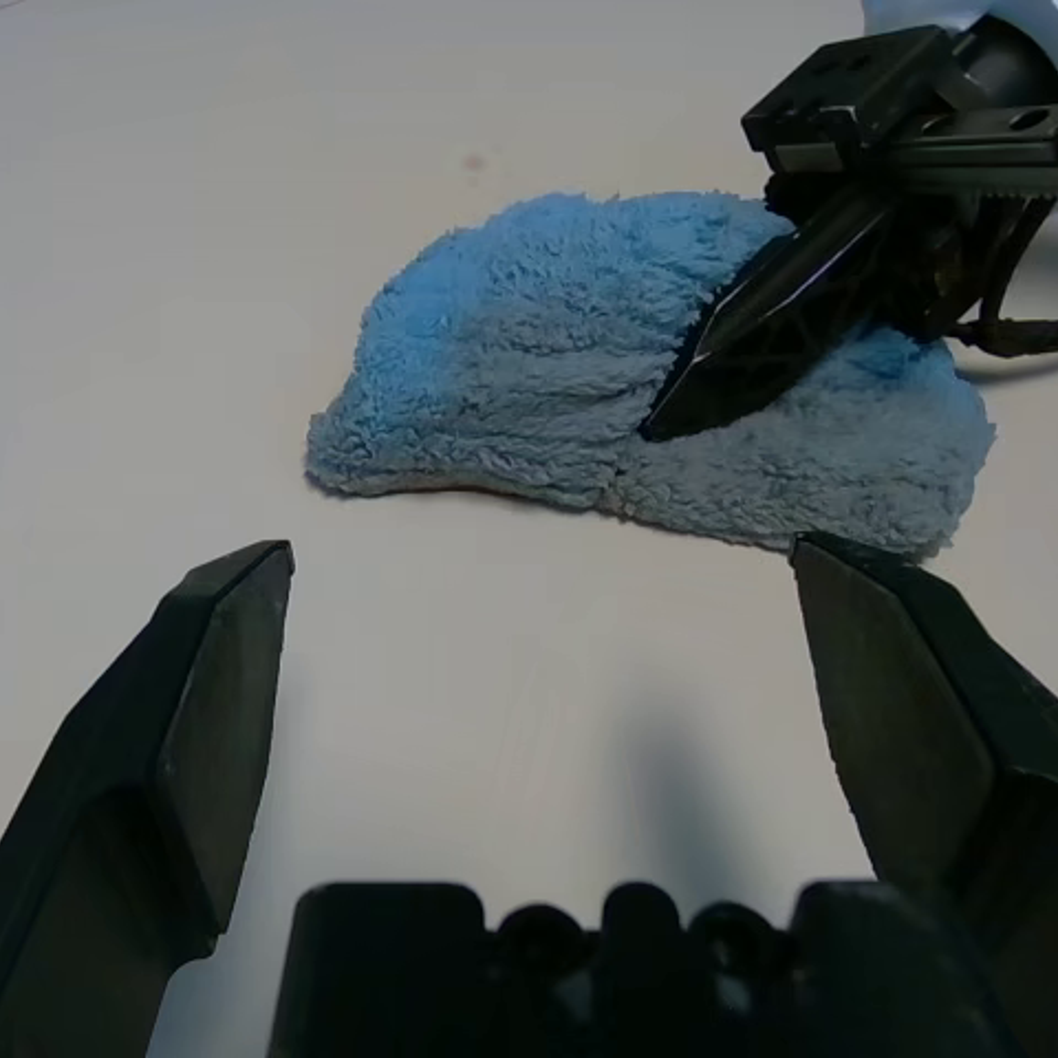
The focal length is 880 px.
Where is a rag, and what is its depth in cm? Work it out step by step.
Location: (512, 362)
Edge pixels: (640, 522), (682, 192)
Size in the image = √((682 − 640)² + (522 − 192)²) = 333 px
True size ≈ 7.8 cm
Depth = focal length × true size ÷ size in the image = 880 × 7.8 ÷ 333 = 20.6 cm
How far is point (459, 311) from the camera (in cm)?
19.9
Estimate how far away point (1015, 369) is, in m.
0.271
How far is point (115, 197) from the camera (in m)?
0.317
